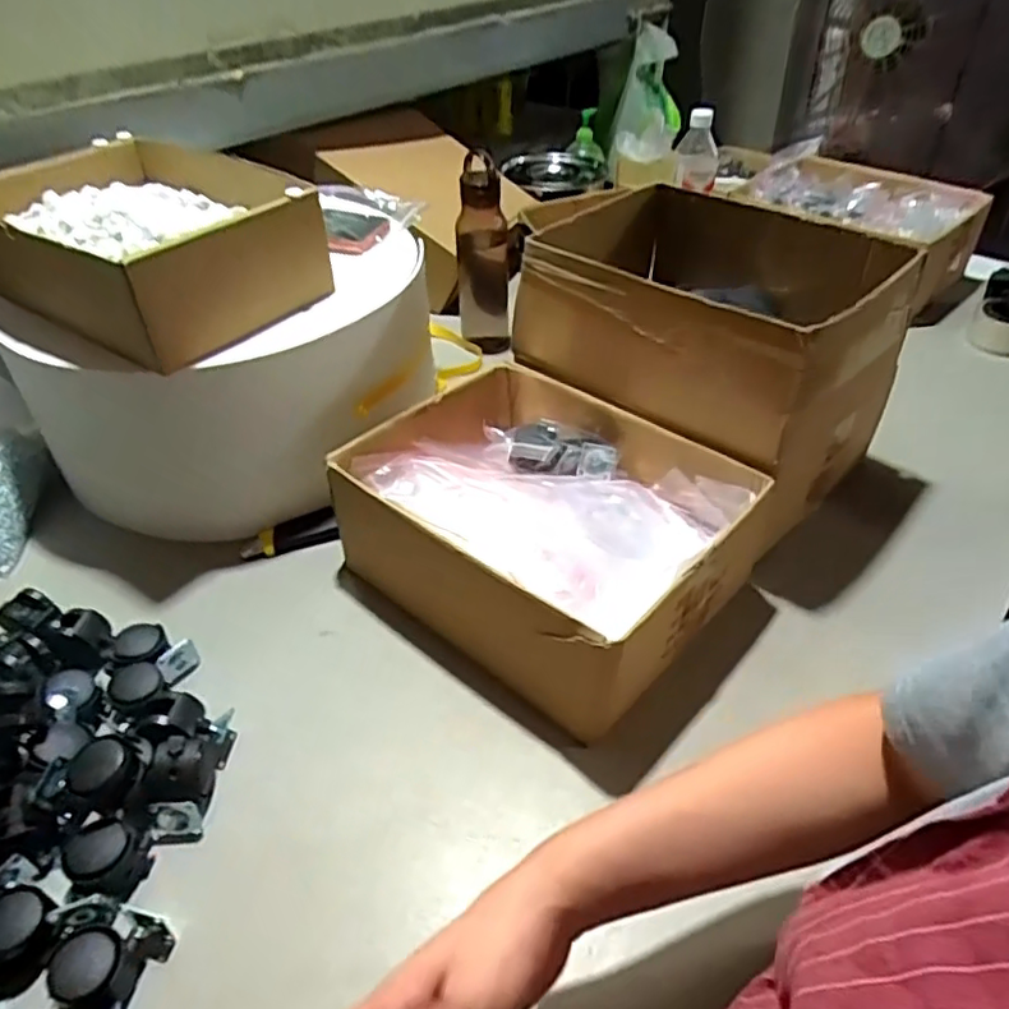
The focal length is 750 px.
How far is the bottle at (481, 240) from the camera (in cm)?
100.8
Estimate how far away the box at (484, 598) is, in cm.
68.9
